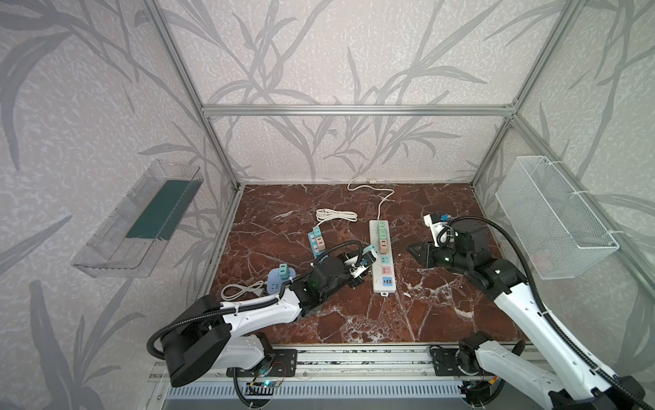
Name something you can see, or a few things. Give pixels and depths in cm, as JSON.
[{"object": "pink charger plug", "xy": [320, 241], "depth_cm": 95.7}, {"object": "green charger plug", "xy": [381, 228], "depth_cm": 99.8}, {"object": "white cable of long strip", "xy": [393, 191], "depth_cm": 118.5}, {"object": "coiled white cable teal strip", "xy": [322, 215], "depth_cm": 109.2}]
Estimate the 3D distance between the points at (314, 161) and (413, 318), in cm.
78.4
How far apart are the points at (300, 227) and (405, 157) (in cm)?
58.6
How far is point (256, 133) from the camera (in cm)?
107.1
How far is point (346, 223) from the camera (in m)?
1.10
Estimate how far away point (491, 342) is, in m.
0.65
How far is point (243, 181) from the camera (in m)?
1.28
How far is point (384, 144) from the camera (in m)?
1.13
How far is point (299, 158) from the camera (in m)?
1.19
